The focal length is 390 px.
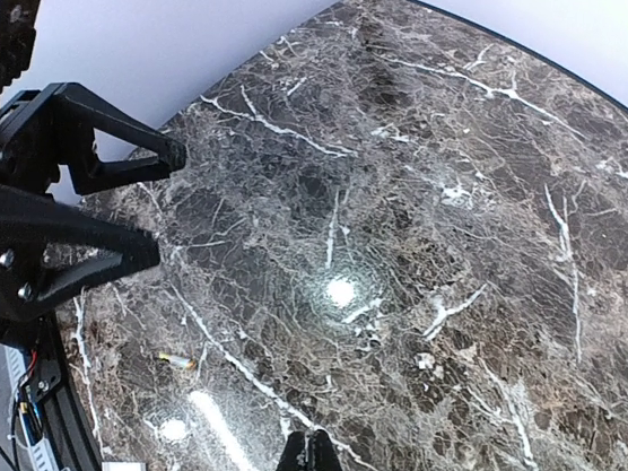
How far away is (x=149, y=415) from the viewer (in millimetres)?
337

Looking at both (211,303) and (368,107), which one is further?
(368,107)

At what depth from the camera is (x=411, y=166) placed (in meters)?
0.386

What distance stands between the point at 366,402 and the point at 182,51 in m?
0.550

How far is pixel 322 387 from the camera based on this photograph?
308mm

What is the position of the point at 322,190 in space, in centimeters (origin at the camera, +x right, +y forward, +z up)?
(0.9, 40.3, 4.7)

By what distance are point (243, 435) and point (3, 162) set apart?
28.4 cm

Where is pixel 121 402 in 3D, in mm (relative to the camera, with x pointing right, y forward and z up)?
(-206, 351, -177)

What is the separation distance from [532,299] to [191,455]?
1.102 ft

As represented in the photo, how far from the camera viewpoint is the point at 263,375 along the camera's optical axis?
32.8 cm

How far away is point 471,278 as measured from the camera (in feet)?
1.036

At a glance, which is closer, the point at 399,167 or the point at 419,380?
the point at 419,380

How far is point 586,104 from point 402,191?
0.258 m

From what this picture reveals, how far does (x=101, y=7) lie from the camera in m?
0.417

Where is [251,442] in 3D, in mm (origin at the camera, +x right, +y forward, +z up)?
(-54, 301, -179)

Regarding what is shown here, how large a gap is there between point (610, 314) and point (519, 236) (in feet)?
0.365

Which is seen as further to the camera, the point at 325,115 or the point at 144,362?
the point at 325,115

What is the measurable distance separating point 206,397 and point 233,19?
1.805 feet

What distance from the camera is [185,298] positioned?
389 mm

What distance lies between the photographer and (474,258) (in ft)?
1.058

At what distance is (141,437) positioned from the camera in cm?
32.7

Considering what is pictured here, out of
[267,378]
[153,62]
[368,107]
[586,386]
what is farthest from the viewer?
[153,62]

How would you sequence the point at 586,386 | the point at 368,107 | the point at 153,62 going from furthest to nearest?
1. the point at 153,62
2. the point at 368,107
3. the point at 586,386
